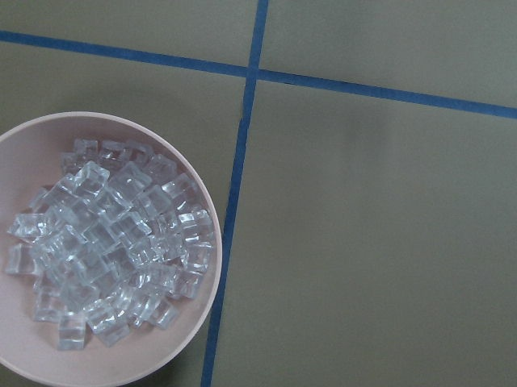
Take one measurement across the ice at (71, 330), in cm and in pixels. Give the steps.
Actual span ≈ 2.2 cm
Edges: (58, 330), (84, 331)
Span in the image = √((84 - 58)² + (331 - 330)²) = 26 px
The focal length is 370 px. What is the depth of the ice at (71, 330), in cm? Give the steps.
Distance = focal length × actual span / span in the image = 370 × 2.2 / 26 = 31.3 cm
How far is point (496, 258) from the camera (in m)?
0.369
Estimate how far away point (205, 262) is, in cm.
31.0
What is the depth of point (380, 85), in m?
0.361
